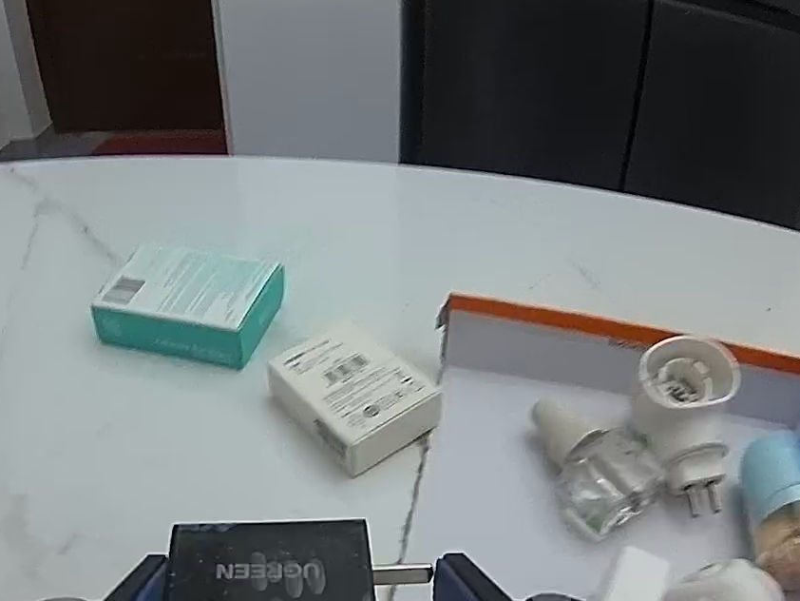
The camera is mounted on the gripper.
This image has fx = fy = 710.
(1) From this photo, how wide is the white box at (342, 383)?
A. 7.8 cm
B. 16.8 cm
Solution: A.
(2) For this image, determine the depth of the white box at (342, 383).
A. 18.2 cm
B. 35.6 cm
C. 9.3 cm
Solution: B.
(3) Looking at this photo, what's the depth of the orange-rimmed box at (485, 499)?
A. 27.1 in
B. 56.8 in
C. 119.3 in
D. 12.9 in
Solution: D.
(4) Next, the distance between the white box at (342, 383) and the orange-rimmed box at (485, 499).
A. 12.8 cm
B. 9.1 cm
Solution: B.
